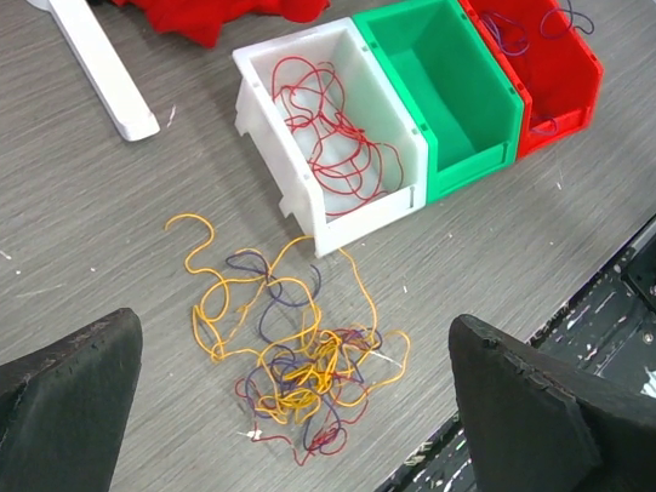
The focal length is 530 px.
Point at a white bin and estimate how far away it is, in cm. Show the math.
Location: (332, 43)
Edge pixels: (279, 37), (380, 227)
Size in pixels = √((380 − 279)² + (227 − 37)²) = 215 px
Real size ≈ 18.6 cm
Depth = focal length × real size ÷ size in pixels = 530 × 18.6 ÷ 215 = 45.9 cm
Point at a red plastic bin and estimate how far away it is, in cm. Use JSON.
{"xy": [553, 72], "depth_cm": 57.8}
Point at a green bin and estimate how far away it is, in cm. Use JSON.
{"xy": [450, 81], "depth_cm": 55.2}
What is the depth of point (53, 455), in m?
0.097
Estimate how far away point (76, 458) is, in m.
0.107
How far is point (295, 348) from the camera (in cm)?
45.3
